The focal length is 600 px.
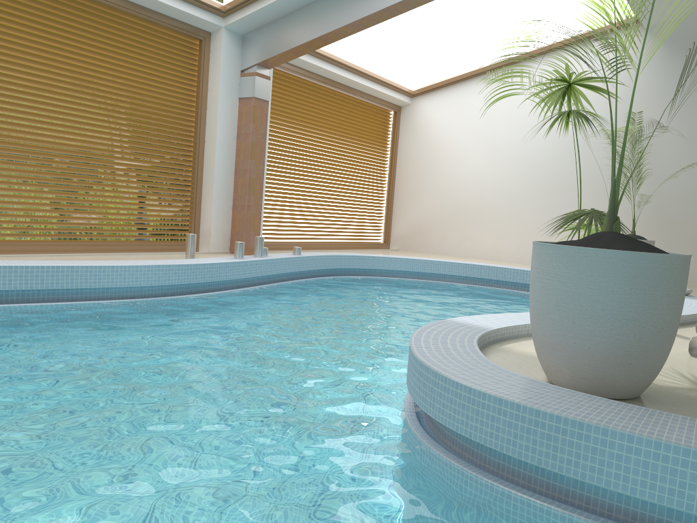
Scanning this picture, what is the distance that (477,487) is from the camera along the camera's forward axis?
2.23m

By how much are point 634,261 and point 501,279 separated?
6.78 metres

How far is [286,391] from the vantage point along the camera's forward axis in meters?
3.21

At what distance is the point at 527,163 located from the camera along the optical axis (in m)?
11.2

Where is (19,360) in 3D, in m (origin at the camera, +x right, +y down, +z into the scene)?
(-1.85, 0.56, 3.40)

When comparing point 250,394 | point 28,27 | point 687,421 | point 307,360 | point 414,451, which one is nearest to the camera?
point 687,421

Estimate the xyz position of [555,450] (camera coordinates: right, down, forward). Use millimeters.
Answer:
(717, 654, 2089)

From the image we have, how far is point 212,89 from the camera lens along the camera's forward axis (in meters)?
8.25

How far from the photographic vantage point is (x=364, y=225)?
12.4 metres

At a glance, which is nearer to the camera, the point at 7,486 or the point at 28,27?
the point at 7,486

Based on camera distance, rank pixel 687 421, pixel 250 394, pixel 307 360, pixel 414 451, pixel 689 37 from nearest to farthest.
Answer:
pixel 687 421
pixel 414 451
pixel 250 394
pixel 307 360
pixel 689 37

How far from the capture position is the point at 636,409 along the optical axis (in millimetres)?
2197

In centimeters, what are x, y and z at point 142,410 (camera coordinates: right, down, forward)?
(-94, 68, 276)

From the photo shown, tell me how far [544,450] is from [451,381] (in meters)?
0.46

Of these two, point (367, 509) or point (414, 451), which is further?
point (414, 451)

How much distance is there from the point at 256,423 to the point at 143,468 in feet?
2.06

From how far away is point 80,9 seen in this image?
6.91 metres

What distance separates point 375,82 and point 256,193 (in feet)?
13.3

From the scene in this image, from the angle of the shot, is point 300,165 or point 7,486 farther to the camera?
point 300,165

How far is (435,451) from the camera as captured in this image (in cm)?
252

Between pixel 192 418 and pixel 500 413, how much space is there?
1.35 m

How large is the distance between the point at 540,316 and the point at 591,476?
2.67ft

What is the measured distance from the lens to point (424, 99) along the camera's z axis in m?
12.4
